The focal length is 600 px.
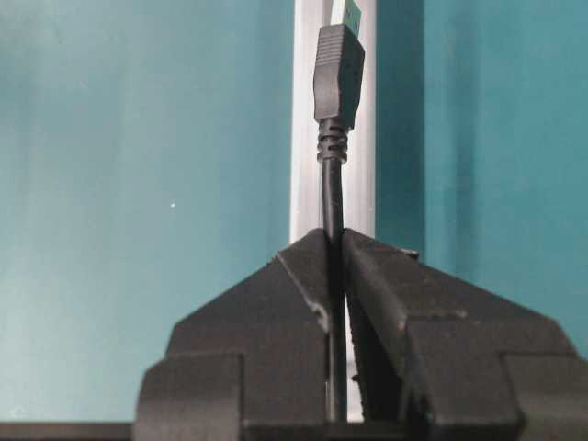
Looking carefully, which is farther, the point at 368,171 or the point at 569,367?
the point at 368,171

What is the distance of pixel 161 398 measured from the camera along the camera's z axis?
0.067 metres

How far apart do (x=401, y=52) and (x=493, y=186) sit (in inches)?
2.59

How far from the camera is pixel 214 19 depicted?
0.255 m

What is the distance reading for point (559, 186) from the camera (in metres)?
0.226

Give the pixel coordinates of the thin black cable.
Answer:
(331, 197)

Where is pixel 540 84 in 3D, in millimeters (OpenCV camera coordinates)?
(98, -56, 233)

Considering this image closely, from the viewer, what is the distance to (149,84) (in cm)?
25.3

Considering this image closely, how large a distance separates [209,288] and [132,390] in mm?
50

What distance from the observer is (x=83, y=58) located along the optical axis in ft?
0.849

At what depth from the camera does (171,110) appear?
0.820ft

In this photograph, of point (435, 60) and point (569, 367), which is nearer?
point (569, 367)

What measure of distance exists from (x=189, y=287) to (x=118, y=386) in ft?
0.155

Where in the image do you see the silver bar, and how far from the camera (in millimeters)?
[303,138], 231 millimeters

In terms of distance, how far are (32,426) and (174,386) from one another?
0.017 metres

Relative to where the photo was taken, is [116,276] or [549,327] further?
[116,276]

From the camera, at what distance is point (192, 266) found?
238 mm

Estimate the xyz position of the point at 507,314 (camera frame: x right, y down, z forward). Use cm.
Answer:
(3.0, 1.2, 8.2)

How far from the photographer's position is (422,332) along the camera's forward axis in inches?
3.07
